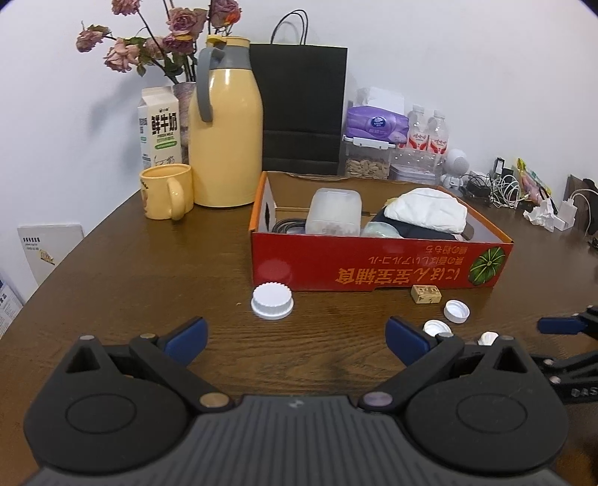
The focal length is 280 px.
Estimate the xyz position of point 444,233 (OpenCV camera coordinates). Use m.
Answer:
(0.188, -0.020, 0.323)

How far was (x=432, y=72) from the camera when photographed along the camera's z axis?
1.911 ft

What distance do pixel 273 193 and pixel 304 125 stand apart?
20.1 cm

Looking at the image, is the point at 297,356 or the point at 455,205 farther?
the point at 455,205

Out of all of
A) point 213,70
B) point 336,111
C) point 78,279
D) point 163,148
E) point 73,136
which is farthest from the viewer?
point 73,136

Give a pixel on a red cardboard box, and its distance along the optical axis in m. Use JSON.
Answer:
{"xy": [377, 264], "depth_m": 0.281}

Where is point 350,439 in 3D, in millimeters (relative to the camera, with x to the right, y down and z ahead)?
(11, 38, 46)

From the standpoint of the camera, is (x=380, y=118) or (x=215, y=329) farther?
(x=380, y=118)

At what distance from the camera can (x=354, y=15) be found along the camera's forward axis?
50.7 centimetres

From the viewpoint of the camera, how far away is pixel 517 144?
67.4 centimetres

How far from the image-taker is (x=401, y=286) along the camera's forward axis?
302mm

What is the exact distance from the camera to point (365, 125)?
540 millimetres

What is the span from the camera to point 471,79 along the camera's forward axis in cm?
58.1

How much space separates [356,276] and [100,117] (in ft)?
2.64

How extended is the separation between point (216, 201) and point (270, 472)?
0.48m

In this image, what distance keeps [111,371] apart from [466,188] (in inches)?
34.78

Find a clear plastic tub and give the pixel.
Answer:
(333, 217)

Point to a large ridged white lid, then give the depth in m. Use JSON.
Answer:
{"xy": [271, 301], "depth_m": 0.258}

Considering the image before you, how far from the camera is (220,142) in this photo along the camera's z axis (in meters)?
0.43

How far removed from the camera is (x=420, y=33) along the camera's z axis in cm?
52.4

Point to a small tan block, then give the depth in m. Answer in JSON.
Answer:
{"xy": [426, 293], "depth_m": 0.285}

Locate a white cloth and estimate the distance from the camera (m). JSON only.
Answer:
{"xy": [426, 212], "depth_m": 0.341}

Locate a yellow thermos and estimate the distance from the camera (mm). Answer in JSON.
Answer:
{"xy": [224, 127], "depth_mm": 418}
